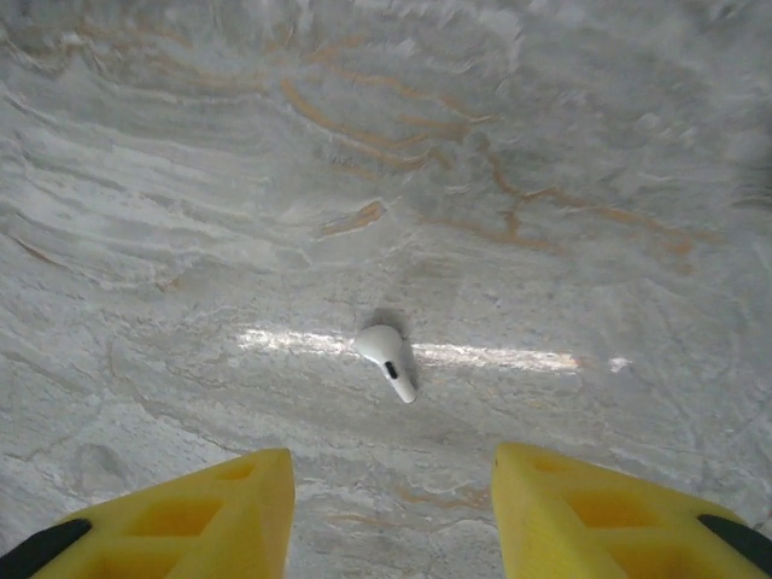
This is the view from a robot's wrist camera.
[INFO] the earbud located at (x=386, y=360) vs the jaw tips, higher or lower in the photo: higher
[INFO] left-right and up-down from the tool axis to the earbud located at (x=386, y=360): left 2 mm; down 27 mm
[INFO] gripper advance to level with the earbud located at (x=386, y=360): 77 mm
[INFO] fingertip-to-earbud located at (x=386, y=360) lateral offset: left 2 mm
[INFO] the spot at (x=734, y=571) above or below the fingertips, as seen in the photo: below
